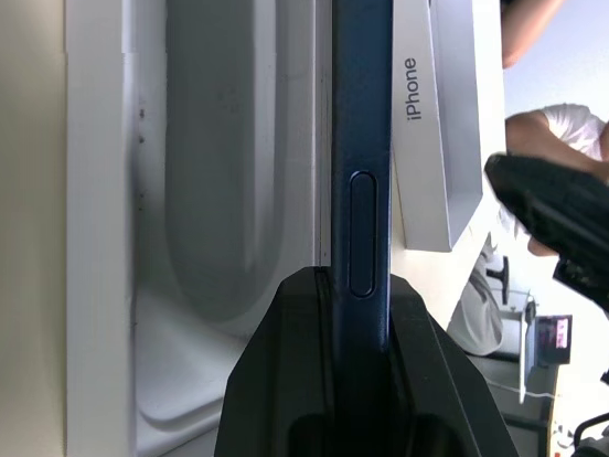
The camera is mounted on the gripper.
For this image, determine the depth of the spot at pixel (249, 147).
about 11.9 cm
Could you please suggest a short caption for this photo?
Close-up of a gripper at work
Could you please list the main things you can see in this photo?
There is a dark blue phone-like device, black gripper fingers, a white tray, a white iPhone box, and a person in the background.
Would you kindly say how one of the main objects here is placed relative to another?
Blue device between the black gripper fingers
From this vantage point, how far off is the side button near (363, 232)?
about 6.4 cm
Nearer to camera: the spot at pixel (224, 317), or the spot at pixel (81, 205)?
the spot at pixel (81, 205)
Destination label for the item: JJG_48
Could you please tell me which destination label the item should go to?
The item should go to the destination labelled JJG_48.
